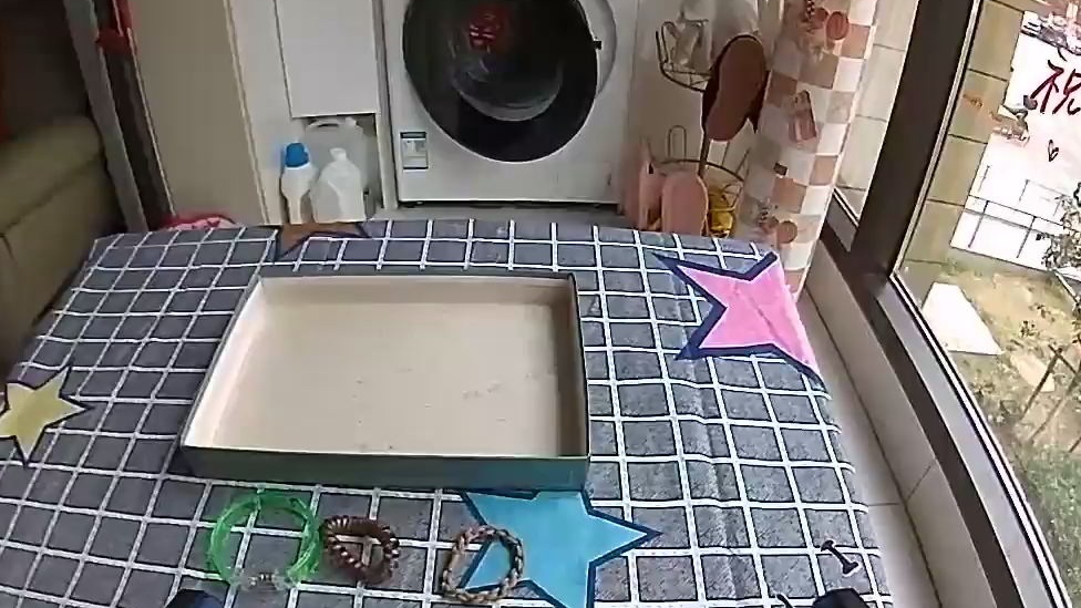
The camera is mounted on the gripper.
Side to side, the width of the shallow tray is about 11.9 in.
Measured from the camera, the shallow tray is 21.0 in away.
